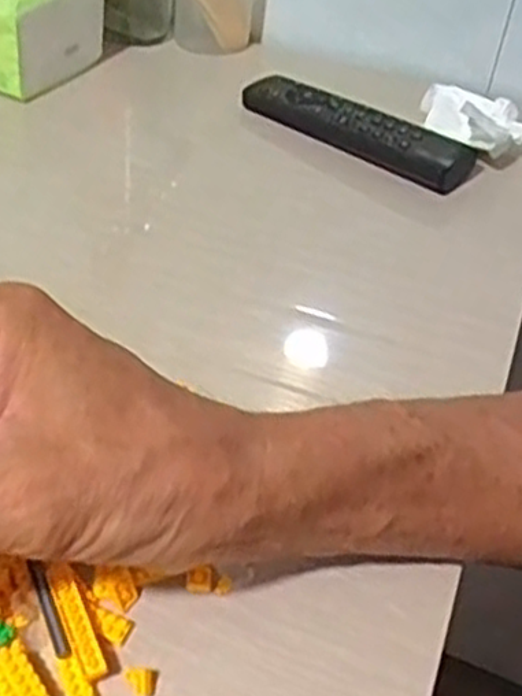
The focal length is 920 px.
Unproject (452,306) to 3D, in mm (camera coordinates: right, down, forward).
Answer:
(93, -21, 459)

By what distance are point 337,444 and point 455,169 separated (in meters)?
0.309

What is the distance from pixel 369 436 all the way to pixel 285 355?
0.134 meters

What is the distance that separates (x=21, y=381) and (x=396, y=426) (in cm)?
11.6

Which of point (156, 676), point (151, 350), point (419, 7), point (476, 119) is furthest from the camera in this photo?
point (419, 7)

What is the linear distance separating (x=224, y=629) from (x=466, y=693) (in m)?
0.755

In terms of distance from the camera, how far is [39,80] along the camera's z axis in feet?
1.881

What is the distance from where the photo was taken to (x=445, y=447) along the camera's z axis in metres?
0.294

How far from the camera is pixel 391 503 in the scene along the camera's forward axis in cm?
28.9

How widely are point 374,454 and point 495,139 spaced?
1.029 ft

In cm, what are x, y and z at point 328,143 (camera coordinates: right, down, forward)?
(4.0, -12.5, 56.2)

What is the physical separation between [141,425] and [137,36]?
0.477 m

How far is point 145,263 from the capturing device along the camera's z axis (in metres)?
0.459

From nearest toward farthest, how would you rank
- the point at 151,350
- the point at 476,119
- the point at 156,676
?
the point at 156,676, the point at 151,350, the point at 476,119

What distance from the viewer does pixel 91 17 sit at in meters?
0.589

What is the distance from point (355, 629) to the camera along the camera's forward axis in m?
0.313

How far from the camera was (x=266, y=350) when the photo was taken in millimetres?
416

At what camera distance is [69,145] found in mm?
540

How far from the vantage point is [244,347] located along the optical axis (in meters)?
0.416

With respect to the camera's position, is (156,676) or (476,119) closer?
(156,676)

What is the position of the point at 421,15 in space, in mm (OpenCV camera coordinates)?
(108, -226, 628)
